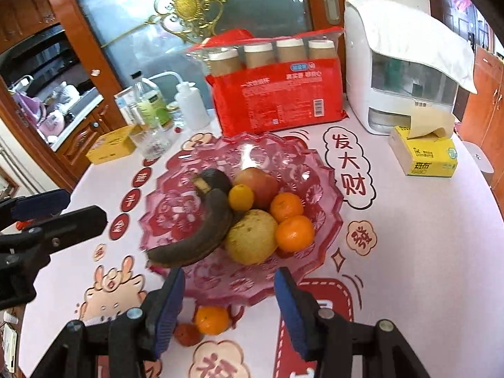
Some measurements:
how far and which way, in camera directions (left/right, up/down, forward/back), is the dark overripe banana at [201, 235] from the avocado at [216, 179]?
Left by 1.5 cm, down by 7.5 cm and back by 6.0 cm

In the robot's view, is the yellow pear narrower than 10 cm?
Yes

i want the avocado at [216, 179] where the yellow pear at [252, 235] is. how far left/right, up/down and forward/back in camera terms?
Right by 4.4 cm, down by 7.5 cm and back by 6.5 cm

